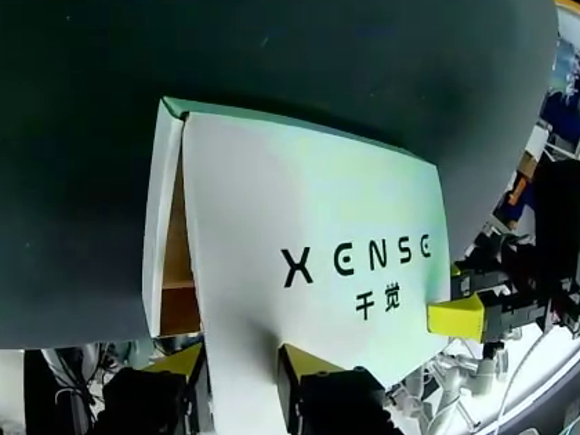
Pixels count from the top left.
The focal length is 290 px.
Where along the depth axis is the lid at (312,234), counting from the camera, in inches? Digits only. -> 5
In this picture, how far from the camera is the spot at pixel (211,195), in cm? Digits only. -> 9
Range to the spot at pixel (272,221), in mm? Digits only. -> 106
